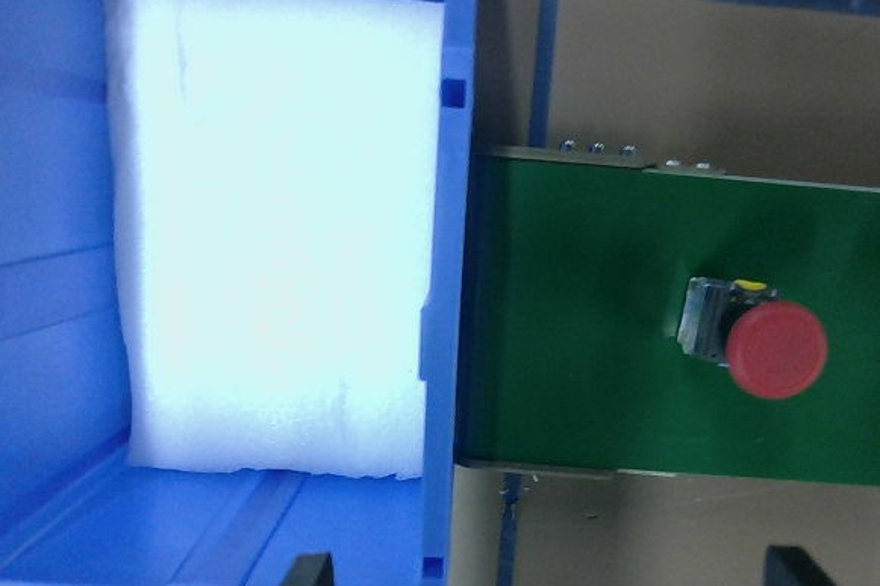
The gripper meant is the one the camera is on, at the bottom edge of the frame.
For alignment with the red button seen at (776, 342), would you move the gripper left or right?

right

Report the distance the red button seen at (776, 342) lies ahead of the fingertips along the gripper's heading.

about 12.2 cm

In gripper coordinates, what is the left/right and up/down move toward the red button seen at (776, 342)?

right by 10.0 cm / up by 3.3 cm

